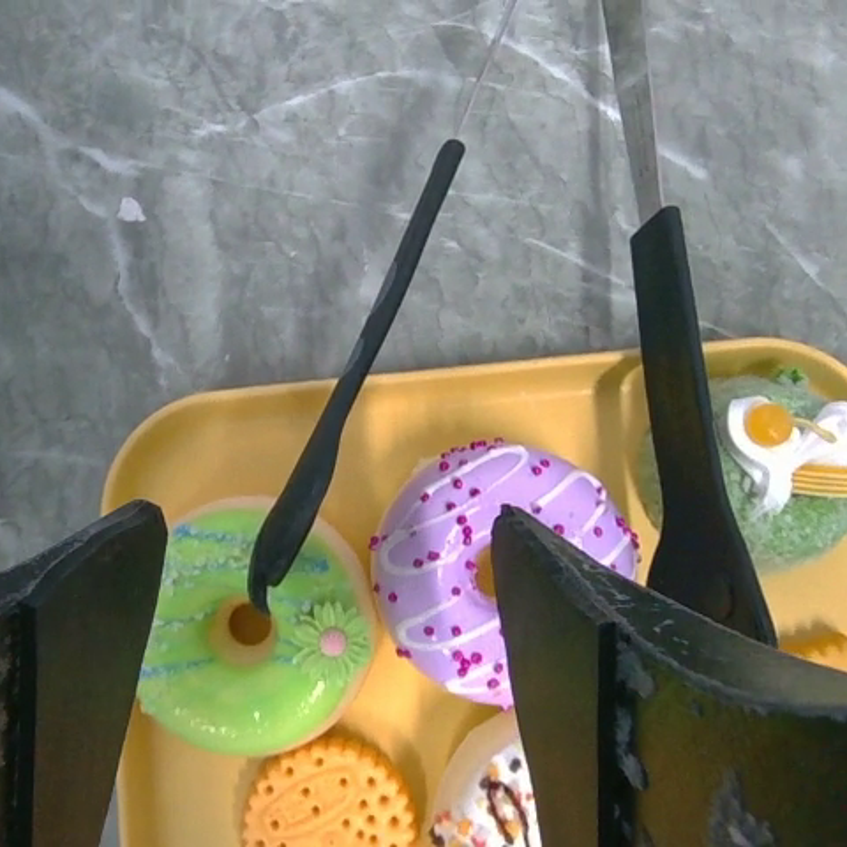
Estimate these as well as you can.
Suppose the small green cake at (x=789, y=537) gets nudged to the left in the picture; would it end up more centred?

Yes

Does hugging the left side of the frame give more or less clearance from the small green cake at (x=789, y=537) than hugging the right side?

More

